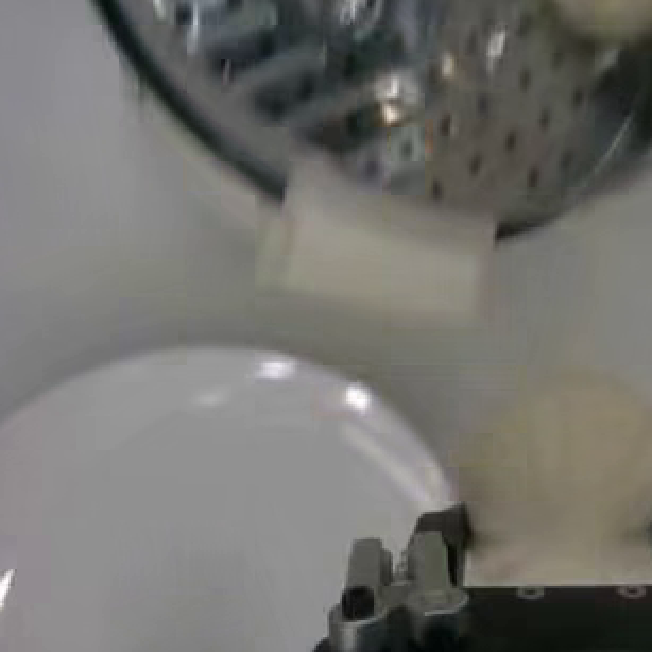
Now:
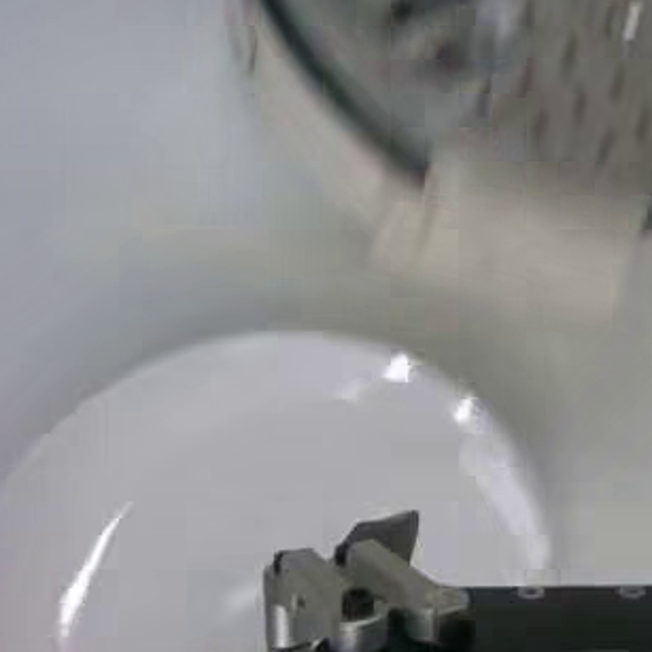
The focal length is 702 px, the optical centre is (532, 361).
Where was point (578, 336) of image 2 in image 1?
[488, 333]
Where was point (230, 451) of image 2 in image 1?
[149, 455]
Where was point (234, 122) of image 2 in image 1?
[141, 145]
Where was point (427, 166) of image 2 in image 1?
[293, 185]
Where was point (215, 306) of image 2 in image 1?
[130, 320]
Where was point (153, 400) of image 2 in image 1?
[71, 410]
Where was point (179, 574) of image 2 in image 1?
[105, 573]
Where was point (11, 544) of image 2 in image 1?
out of view
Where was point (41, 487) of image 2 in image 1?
out of view
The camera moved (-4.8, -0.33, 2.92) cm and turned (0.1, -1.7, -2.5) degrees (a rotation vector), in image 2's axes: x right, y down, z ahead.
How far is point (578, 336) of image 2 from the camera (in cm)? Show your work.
In image 1: (488, 333)
Lens distortion: small
Corrected for the turn = (488, 333) rotated by (-0.1, 1.7, 2.5) degrees = (510, 333)
Disparity in x = 510 - 578 = -68 px
Pixels from centre = 510 - 532 = -22 px
Depth = (focal length * move right - pixels from centre * move ahead) / disparity = (702 * (-4.8) - (-22) * 2.92) / (-68) = (-3369.6 - (-64.24)) / (-68) = -3305.36 / (-68) = 48.6 cm
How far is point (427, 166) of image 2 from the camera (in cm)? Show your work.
In image 1: (293, 185)
Lens distortion: small
Corrected for the turn = (293, 185) rotated by (-0.1, 1.7, 2.5) degrees = (324, 178)
Disparity in x = 324 - 427 = -103 px
Pixels from centre = 324 - 532 = -208 px
Depth = (focal length * move right - pixels from centre * move ahead) / disparity = (702 * (-4.8) - (-208) * 2.92) / (-103) = (-3369.6 - (-607.36)) / (-103) = -2762.24 / (-103) = 26.8 cm
